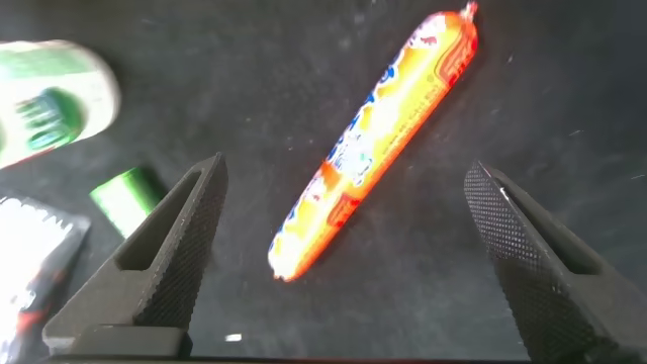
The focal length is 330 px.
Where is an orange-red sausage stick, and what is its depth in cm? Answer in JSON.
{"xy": [423, 72], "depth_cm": 13.9}
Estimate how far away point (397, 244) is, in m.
0.210
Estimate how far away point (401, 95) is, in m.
0.144
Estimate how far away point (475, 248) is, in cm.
20.4
